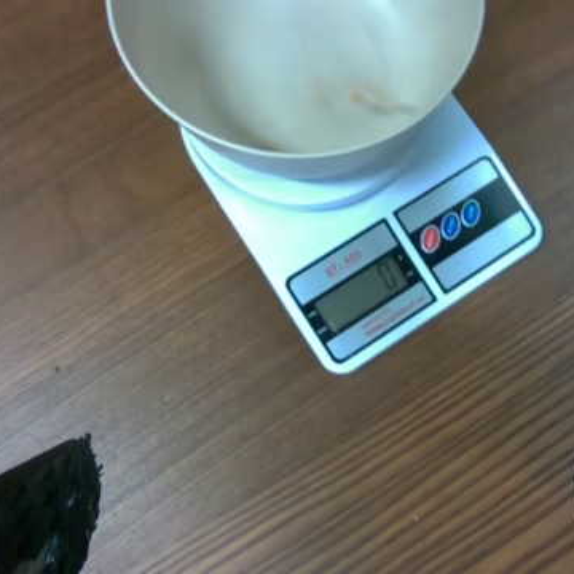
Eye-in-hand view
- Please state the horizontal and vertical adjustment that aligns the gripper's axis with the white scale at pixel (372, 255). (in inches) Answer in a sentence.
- In the tool frame, pointing the fingers straight at the white scale at pixel (372, 255) calls for a shift of 0.5 in right and 1.6 in down.
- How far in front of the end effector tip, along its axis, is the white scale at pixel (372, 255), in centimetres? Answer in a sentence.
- The approach depth from the fingertips to the white scale at pixel (372, 255) is about 19.9 cm.
